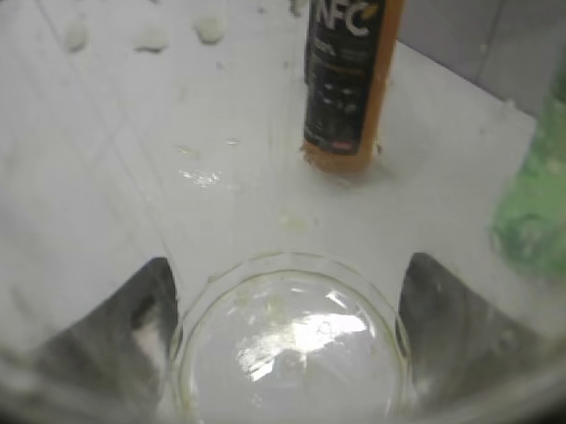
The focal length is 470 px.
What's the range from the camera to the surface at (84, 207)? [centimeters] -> The depth of the surface at (84, 207) is 27.9 cm.
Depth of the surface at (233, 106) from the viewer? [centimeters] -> Relative to the camera, the surface at (233, 106) sits at a depth of 37.2 cm.
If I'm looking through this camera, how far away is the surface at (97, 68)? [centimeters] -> Seen from the camera, the surface at (97, 68) lies at a depth of 41.6 cm.
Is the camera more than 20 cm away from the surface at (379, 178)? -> Yes.
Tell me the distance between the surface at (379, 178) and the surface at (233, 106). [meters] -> From the surface at (379, 178) to the surface at (233, 106) it is 0.134 m.
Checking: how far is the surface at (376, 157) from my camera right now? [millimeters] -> In this image, the depth of the surface at (376, 157) is roughly 332 mm.
